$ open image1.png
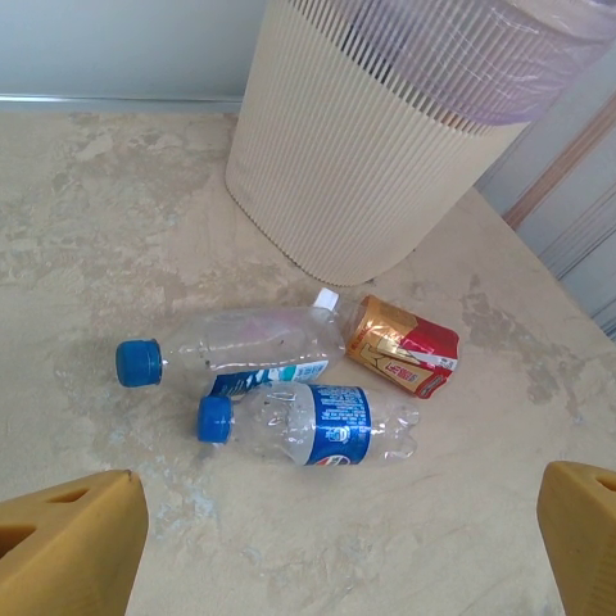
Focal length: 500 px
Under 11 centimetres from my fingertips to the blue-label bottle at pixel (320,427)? No
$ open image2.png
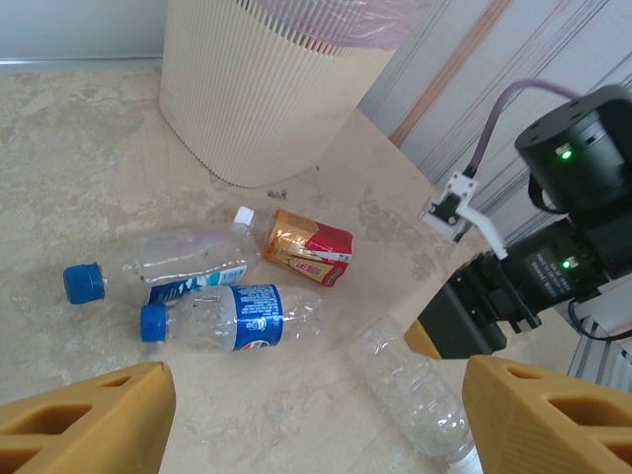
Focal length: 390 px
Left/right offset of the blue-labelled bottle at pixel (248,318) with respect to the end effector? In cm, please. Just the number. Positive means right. -5.5
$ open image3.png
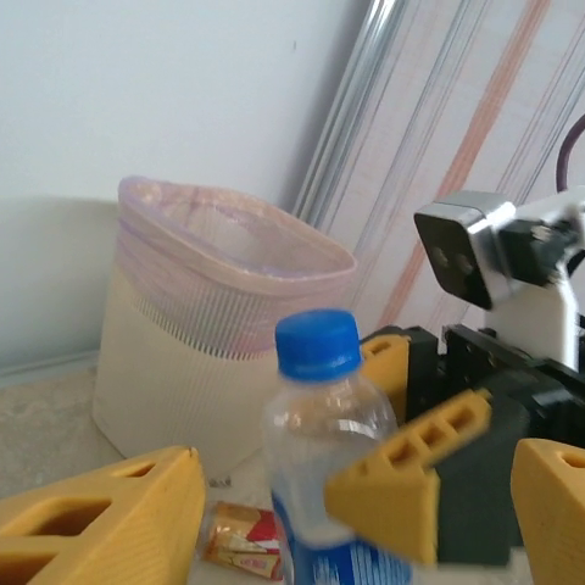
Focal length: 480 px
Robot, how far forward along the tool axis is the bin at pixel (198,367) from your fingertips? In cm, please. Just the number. 32.7
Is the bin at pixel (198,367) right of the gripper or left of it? left
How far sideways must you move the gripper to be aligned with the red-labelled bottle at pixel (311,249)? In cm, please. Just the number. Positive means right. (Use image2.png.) -0.4
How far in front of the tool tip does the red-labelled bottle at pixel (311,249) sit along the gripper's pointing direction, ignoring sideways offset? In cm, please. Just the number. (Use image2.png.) 28.5
